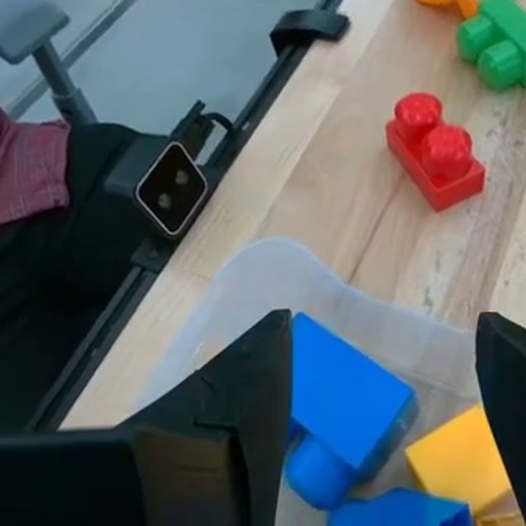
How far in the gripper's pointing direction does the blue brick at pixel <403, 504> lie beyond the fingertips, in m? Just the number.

0.037

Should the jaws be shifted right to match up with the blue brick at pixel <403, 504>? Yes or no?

Yes

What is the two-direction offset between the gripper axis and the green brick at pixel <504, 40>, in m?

right 0.092, up 0.065

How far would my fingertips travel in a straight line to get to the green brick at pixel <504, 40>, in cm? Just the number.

27.1

